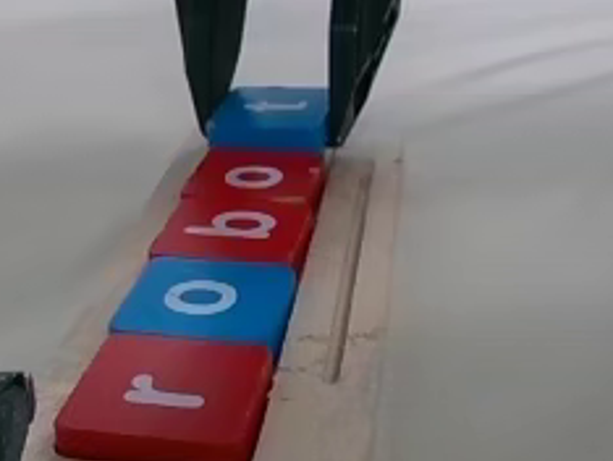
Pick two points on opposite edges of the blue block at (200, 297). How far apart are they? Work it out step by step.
Physical size ≈ 3.2 cm
Edge pixels: (132, 288), (290, 311)
Apparent size = √((290 - 132)² + (311 - 288)²) = 160 px
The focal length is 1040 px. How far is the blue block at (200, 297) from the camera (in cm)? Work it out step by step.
Depth = focal length · physical size / apparent size = 1040 · 3.2 / 160 = 20.8 cm
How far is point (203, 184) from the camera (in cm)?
25.0
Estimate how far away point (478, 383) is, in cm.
19.5
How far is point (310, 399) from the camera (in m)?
0.179
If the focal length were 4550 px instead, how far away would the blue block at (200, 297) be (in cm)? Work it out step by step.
Depth = focal length · physical size / apparent size = 4550 · 3.2 / 160 = 91.0 cm
